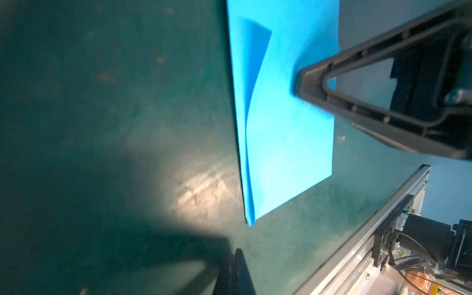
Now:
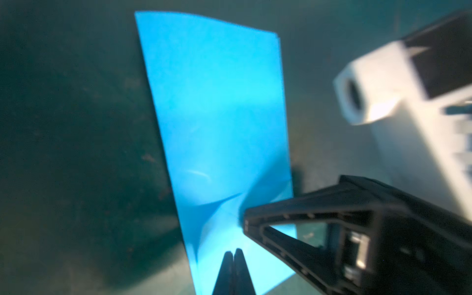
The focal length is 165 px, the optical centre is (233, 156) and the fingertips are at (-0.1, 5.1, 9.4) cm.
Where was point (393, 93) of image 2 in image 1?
out of view
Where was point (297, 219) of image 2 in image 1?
[379, 50]
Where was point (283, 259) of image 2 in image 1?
[354, 115]
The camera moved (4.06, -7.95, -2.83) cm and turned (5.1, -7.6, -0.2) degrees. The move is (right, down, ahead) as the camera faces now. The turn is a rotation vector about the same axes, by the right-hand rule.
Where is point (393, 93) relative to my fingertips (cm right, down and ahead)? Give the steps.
Same point in image 1: out of view, so can't triangulate
Estimated depth: about 7.5 cm
Right of the camera: about 7.3 cm
Down from the camera: about -2.7 cm
Offset = (right, down, depth) - fingertips = (7.3, -2.7, 7.5) - (-0.1, 5.1, 9.4) = (7.4, -7.8, -1.9) cm
Between the fingers? no
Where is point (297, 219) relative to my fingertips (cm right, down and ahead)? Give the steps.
Same point in image 1: (379, 50)
Lens distortion: small
With the camera's turn undone = (379, 50) rotated by (-5.1, 7.6, 0.2) degrees = (414, 58)
Parallax in y = 58 - 219 = -161 px
Pixels from centre = 58 - 156 = -98 px
Depth = (focal length * move down - pixels from centre * move ahead) / parallax = (165 * (-7.95) - (-98) * (-2.83)) / (-161) = (-1311.75 - 277.34) / (-161) = -1589.09 / (-161) = 9.9 cm
Right of the camera: about 3.8 cm
Down from the camera: about 3.5 cm
Offset = (right, down, depth) - fingertips = (3.8, 3.5, 9.9) - (-0.1, 5.1, 9.4) = (3.9, -1.6, 0.5) cm
Between the fingers? maybe
